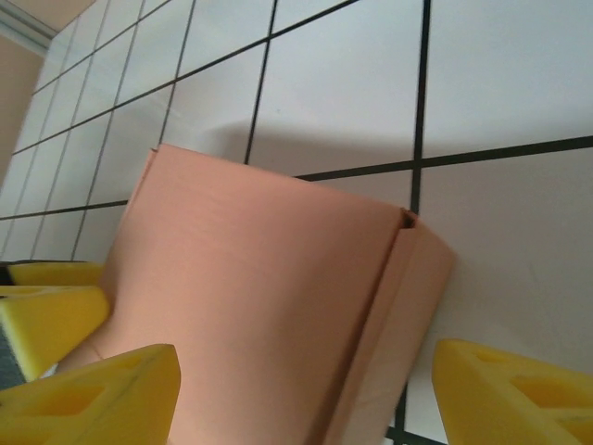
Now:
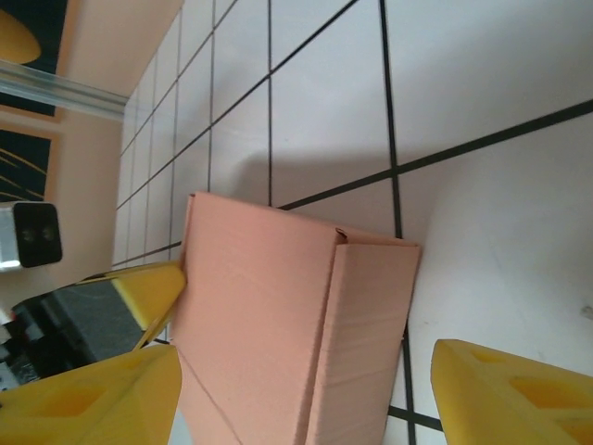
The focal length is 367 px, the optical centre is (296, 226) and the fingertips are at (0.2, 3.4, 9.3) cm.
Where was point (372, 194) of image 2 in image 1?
[383, 184]
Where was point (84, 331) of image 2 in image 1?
out of view
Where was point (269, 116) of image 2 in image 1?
[259, 82]
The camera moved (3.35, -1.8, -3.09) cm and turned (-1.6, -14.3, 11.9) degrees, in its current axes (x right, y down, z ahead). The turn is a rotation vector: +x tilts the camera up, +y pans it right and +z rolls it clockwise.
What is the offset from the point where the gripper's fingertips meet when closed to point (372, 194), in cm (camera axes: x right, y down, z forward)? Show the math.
In image 1: (383, 184)
Lens distortion: small
With the camera's turn undone = (383, 184) rotated by (1.6, 14.3, -11.9) degrees = (475, 140)
Shift in x = 475 - 372 = 103 px
Pixels from centre = 475 - 296 = 179 px
Depth = (focal length * move right - pixels from centre * move ahead) / shift = (367 * 3.35 - 179 * (-3.09)) / 103 = (1229.45 - (-553.11)) / 103 = 1782.56 / 103 = 17.3 cm
Right of the camera = (x - centre x) * depth / focal length = (372 - 296) * 17.3 / 367 = 3.6 cm
Down from the camera = (y - centre y) * depth / focal length = (194 - 226) * 17.3 / 367 = -1.5 cm
Offset = (right, down, depth) - fingertips = (3.6, -1.5, 17.3) - (0.2, 3.4, 9.3) = (3.4, -4.9, 8.0) cm
If I closed now, would that point be between the fingertips? no
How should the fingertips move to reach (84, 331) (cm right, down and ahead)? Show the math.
In image 1: out of view, so can't triangulate
Depth: about 20.4 cm
Right of the camera = (x - centre x) * depth / focal length = (84 - 296) * 20.4 / 367 = -11.8 cm
Down from the camera = (y - centre y) * depth / focal length = (331 - 226) * 20.4 / 367 = 5.8 cm
Offset = (right, down, depth) - fingertips = (-11.8, 5.8, 20.4) - (0.2, 3.4, 9.3) = (-12.0, 2.4, 11.1) cm
If I closed now, would that point be between the fingertips? no
